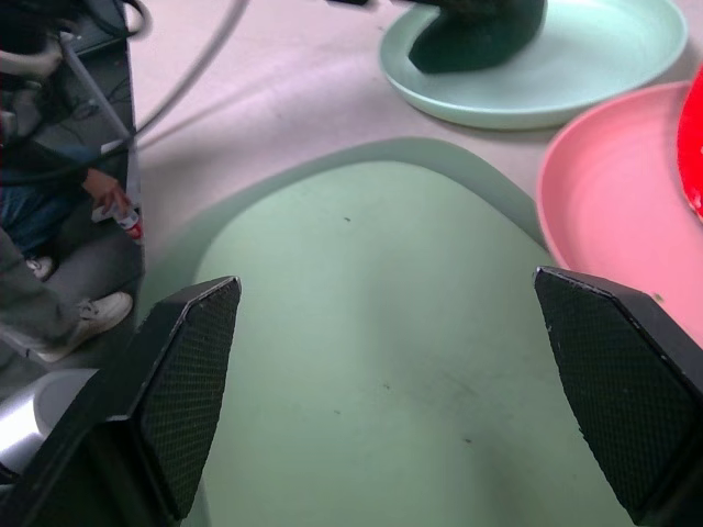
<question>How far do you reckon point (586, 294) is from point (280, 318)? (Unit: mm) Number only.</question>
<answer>147</answer>
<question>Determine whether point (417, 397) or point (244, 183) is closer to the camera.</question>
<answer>point (417, 397)</answer>
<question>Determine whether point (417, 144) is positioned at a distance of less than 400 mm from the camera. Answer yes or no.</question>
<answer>yes</answer>
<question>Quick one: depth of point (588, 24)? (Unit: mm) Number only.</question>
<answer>305</answer>
